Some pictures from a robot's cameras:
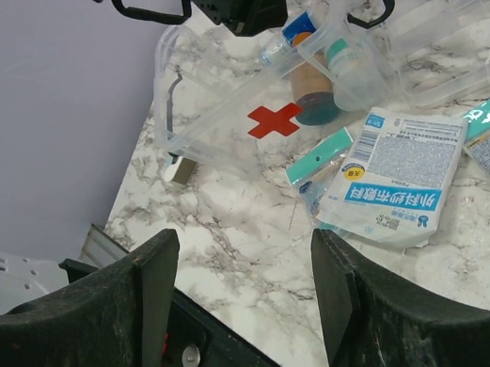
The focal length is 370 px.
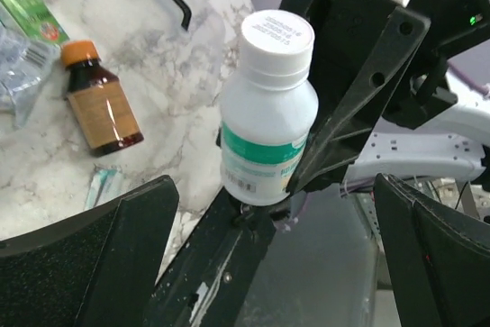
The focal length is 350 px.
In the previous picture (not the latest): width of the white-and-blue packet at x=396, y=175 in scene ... 86 millimetres
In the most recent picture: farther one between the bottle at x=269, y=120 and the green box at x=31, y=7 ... the green box
